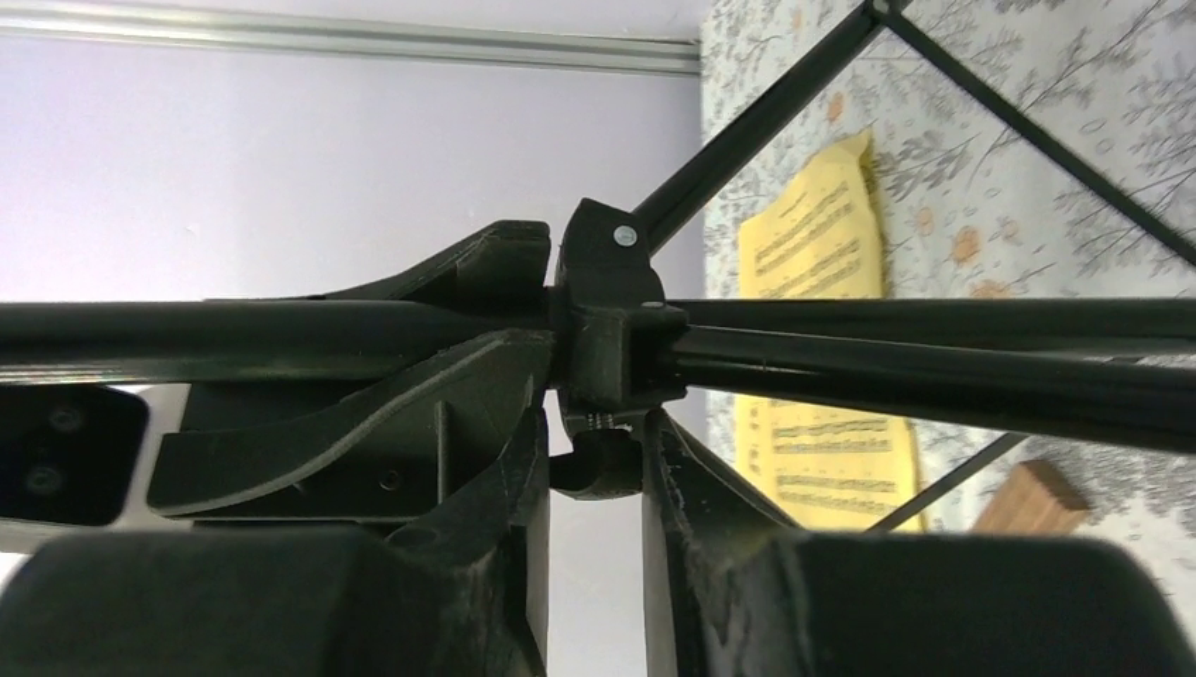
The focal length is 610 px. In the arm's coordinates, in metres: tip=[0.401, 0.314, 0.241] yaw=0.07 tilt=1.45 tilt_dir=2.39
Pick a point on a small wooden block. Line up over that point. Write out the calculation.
Small wooden block: at (1040, 507)
Spot straight below the gripper: (600, 420)
Offset right in the picture ≈ -0.089 m (as if seen from straight overhead; perspective puts the point's pixel right of the landing spot)
Offset up in the picture ≈ -0.065 m
Picture right, in the arm's axes = (cos(yaw), sin(yaw)) = (cos(0.07), sin(0.07)) = (0.998, 0.070)
Picture up, in the arm's axes = (-sin(yaw), cos(yaw)) = (-0.070, 0.998)
Move = offset right × picture right + offset up × picture up = -0.089 × (0.998, 0.070) + (-0.065) × (-0.070, 0.998) = (-0.084, -0.071) m
Target = tip + move = (0.401, 0.314) + (-0.084, -0.071) = (0.317, 0.243) m
Length of the move = √((-0.084)² + (-0.071)²) = 0.110 m
Lined up before the move (within 0.02 m)? 0.110 ≥ 0.02, so no
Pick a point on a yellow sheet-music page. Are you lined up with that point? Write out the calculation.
Yellow sheet-music page: at (824, 457)
Spot straight below the gripper: (600, 420)
Offset right in the picture ≈ -0.288 m (as if seen from straight overhead; perspective puts the point's pixel right of the landing spot)
Offset up in the picture ≈ -0.089 m
Picture right, in the arm's axes = (cos(yaw), sin(yaw)) = (cos(0.07), sin(0.07)) = (0.998, 0.070)
Picture up, in the arm's axes = (-sin(yaw), cos(yaw)) = (-0.070, 0.998)
Move = offset right × picture right + offset up × picture up = -0.288 × (0.998, 0.070) + (-0.089) × (-0.070, 0.998) = (-0.281, -0.109) m
Target = tip + move = (0.401, 0.314) + (-0.281, -0.109) = (0.120, 0.205) m
Length of the move = √((-0.281)² + (-0.109)²) = 0.301 m
Lined up (within 0.02 m)? 0.301 ≥ 0.02, so no
